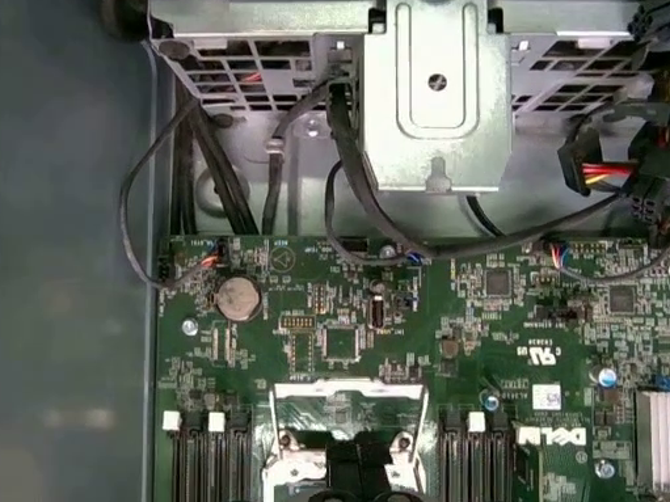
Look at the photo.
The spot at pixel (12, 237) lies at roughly 0.138 m from the camera.
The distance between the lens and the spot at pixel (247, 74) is 0.209 m.
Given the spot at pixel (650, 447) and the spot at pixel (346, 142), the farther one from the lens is the spot at pixel (650, 447).
